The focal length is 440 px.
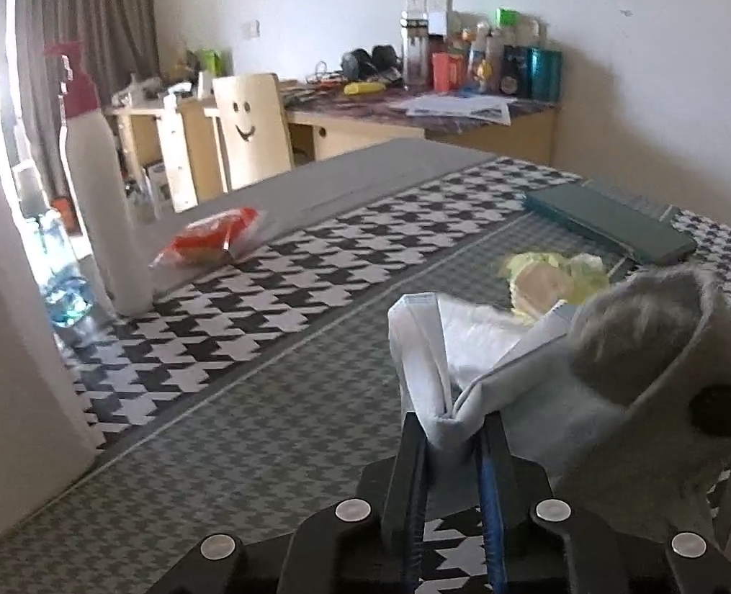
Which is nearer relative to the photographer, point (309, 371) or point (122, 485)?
point (122, 485)

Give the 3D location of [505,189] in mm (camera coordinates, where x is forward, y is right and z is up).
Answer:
(440, 144, 114)

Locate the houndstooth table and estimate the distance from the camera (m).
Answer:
(245, 305), 0.289 m

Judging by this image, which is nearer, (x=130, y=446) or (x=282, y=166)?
(x=130, y=446)

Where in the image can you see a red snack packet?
(210, 240)

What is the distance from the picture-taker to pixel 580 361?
124 mm

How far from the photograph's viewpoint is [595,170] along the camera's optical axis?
1.039 metres

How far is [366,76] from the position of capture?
122.0cm

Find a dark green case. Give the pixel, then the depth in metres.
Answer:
(612, 222), 0.329 metres

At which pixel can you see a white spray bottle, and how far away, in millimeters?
[97, 190], 244 millimeters

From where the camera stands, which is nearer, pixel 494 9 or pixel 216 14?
pixel 494 9

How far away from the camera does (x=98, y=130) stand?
0.773 feet

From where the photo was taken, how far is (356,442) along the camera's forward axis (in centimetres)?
18.9

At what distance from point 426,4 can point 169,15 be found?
7.875 ft

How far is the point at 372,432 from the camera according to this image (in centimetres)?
19.4

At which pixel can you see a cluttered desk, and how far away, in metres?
(364, 111), 0.865 metres

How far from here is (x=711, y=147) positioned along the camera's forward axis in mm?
776

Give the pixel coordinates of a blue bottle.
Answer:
(63, 284)

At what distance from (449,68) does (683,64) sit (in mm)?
612

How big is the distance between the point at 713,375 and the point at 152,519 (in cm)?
22.1

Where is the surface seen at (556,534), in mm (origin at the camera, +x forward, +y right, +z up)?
(65, 32, -42)

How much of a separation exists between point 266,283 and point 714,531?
0.302 meters

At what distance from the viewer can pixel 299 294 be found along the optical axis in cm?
29.4
